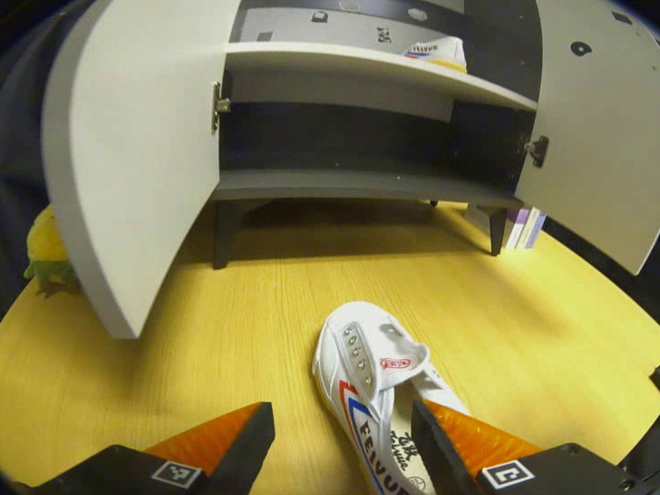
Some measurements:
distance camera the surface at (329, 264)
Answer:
39.3 cm from the camera.
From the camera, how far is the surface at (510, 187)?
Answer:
The depth is 40.7 cm.
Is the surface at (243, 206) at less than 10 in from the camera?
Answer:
No
